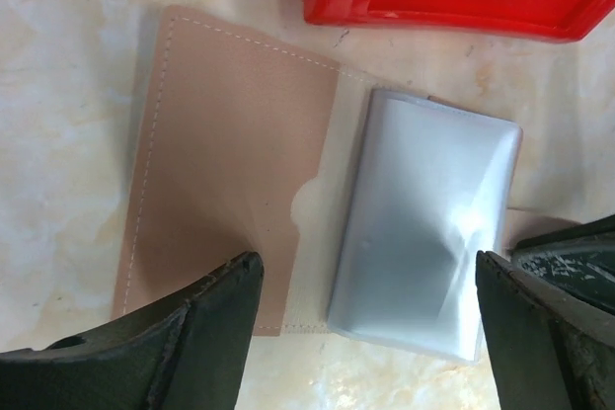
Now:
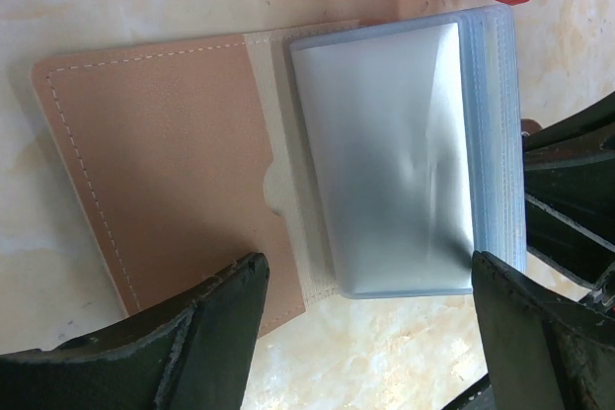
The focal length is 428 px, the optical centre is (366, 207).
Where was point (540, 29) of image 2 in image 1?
[607, 51]
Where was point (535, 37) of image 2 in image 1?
[601, 61]
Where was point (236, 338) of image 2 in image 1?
on the gripper
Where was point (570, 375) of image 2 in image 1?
on the gripper
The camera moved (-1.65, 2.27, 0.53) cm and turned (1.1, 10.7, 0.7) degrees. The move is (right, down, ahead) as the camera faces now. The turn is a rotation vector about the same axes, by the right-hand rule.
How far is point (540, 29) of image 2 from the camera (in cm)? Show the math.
Match in image 1: (607, 51)
Lens distortion: small
Without the rotation = (607, 51) rotated by (-1.1, -10.7, -0.7) degrees = (508, 70)
Shift in y = 70 − 29 = 41 px
Pixels from centre = 70 − 207 = -137 px
Depth = (focal length × move down − pixels from centre × move ahead) / shift = (428 × 2.27 − (-137) × 0.53) / 41 = (971.56 − (-72.61)) / 41 = 1044.17 / 41 = 25.5 cm
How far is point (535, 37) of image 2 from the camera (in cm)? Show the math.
Match in image 1: (601, 61)
Lens distortion: small
Without the rotation = (601, 61) rotated by (-1.1, -10.7, -0.7) degrees = (503, 79)
Shift in y = 79 − 37 = 42 px
Pixels from centre = 79 − 207 = -128 px
Depth = (focal length × move down − pixels from centre × move ahead) / shift = (428 × 2.27 − (-128) × 0.53) / 42 = (971.56 − (-67.84)) / 42 = 1039.4 / 42 = 24.7 cm
